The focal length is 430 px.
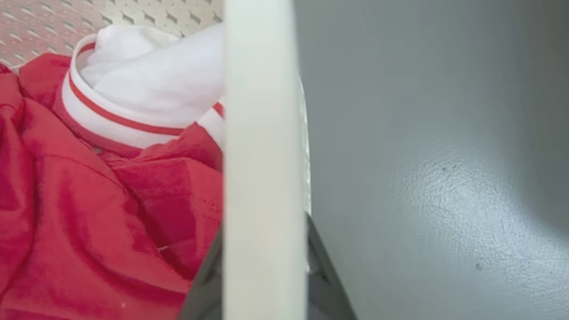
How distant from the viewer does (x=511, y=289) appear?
33.5 centimetres

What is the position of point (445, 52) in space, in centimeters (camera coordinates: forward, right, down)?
(35.5, 12.7, -8.5)

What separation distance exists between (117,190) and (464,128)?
10.56 inches

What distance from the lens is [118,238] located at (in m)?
0.181

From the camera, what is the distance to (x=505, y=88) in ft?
1.118

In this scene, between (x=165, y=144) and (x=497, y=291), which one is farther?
(x=497, y=291)

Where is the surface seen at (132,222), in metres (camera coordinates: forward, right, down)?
(0.184, -0.067, 0.028)

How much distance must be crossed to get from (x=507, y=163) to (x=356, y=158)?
0.363 feet

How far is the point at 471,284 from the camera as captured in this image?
1.118 ft

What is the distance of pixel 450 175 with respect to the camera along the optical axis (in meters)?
0.347

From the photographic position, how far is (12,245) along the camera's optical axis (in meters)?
0.176

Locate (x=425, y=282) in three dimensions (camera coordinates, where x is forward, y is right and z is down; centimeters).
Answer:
(34.8, 11.2, 9.8)

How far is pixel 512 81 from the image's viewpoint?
34.0 cm

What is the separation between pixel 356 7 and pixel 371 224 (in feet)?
0.597

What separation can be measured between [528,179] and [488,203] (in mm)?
32

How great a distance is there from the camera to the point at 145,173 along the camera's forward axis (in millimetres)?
192

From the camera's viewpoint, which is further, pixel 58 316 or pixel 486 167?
pixel 486 167

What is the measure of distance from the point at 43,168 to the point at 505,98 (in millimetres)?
319

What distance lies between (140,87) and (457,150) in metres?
0.252

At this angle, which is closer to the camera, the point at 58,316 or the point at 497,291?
the point at 58,316

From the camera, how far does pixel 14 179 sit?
0.605 feet
